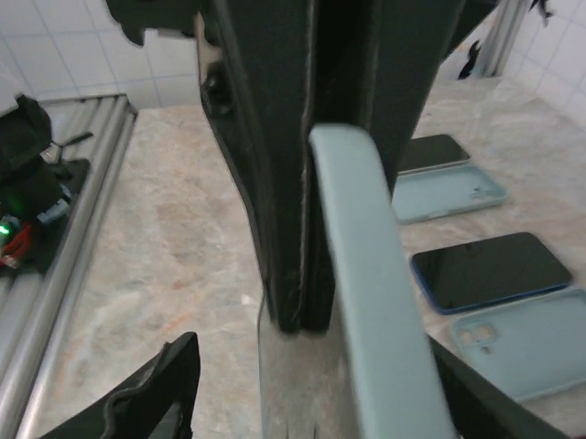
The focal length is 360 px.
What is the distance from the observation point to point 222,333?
32.1cm

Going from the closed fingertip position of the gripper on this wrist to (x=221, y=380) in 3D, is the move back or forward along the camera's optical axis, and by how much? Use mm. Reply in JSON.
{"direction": "forward", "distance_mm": 196}

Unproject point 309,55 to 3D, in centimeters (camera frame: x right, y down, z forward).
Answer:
(0.2, -2.8, 6.0)

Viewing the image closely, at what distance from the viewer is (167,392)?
7.3cm

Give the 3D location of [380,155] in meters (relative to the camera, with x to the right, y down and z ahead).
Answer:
(0.016, -0.012, 0.068)

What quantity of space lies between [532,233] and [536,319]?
0.115 m

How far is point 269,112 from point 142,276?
35.1cm

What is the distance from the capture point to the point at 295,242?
0.220 ft

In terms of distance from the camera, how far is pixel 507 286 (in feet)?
1.112

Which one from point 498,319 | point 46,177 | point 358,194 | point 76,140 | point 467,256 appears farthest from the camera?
point 76,140

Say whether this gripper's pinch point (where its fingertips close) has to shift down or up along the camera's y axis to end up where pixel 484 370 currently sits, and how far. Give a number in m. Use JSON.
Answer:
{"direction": "down", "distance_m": 0.088}

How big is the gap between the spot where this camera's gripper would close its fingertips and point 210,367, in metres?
0.235

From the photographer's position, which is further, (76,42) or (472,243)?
(76,42)

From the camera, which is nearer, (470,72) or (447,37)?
(447,37)

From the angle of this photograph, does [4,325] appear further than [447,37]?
Yes

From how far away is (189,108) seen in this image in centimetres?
62.6

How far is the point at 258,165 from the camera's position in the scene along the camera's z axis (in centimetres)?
6.5

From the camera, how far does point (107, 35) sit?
1.948 feet

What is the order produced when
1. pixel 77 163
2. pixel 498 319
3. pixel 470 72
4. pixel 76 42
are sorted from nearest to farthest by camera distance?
pixel 498 319
pixel 77 163
pixel 76 42
pixel 470 72

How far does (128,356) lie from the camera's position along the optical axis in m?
0.307

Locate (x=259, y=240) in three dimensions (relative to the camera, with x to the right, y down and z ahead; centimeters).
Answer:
(-0.9, 0.5, 8.6)

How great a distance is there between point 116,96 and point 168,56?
12.7cm

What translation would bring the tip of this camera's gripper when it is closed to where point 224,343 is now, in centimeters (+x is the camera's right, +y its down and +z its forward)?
(-6.5, 7.4, 21.9)

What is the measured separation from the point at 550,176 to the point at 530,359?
286 millimetres

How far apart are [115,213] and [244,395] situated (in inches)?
11.02

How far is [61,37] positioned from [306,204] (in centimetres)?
71.4

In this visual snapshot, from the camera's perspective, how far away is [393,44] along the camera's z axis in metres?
0.064
